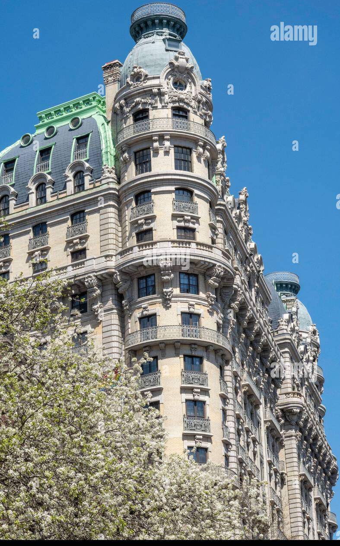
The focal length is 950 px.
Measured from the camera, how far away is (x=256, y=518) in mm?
64426

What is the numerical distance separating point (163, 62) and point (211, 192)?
12.0m

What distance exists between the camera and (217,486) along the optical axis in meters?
59.0

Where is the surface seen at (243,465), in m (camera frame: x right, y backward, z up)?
(5.78, -75.12, -15.16)

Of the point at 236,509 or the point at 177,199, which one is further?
the point at 177,199

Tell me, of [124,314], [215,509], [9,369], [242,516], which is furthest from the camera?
[124,314]

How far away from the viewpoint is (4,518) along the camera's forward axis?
33896 millimetres

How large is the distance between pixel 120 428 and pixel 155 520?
583 cm

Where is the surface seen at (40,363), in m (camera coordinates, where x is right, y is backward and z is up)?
(-5.24, -38.58, -3.64)

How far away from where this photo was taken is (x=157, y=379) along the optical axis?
68828 mm

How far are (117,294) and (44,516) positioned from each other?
42.6 metres

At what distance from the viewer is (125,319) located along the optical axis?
2885 inches

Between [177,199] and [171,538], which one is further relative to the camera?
[177,199]

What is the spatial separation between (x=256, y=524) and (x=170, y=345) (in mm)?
14076

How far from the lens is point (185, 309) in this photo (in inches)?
2815

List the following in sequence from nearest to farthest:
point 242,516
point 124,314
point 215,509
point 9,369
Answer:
point 9,369 → point 215,509 → point 242,516 → point 124,314

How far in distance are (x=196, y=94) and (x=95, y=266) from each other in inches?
659

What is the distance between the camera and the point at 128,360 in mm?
71638

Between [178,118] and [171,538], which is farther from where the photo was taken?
[178,118]

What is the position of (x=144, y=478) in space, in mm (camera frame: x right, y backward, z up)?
(-1165, -43566, -9406)

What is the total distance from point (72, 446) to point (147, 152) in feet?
142

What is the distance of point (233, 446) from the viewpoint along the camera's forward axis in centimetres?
7188

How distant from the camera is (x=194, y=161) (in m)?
76.6
